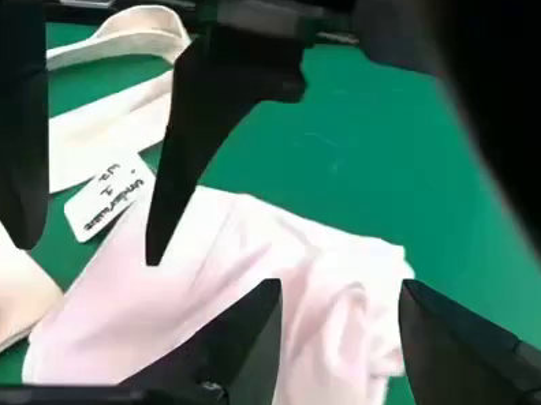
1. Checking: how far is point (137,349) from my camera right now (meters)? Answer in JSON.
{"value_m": 0.173}
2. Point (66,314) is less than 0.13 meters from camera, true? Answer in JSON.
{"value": false}
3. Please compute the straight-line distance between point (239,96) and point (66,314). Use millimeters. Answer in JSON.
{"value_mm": 127}
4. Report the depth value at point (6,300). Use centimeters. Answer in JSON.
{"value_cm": 18.7}
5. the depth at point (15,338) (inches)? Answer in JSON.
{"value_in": 6.9}
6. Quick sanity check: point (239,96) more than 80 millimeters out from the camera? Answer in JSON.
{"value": true}
